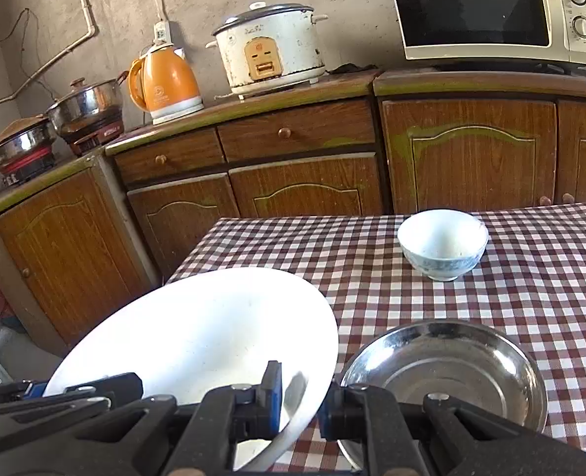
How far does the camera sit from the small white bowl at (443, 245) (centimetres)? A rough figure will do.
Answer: 52 centimetres
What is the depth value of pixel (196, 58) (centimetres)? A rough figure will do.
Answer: 124 centimetres
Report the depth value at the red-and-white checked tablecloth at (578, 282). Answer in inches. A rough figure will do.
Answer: 16 inches
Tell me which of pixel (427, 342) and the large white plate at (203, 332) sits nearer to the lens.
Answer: the large white plate at (203, 332)
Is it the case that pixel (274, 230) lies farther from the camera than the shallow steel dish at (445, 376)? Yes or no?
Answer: yes
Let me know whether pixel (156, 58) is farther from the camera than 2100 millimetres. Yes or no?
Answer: no
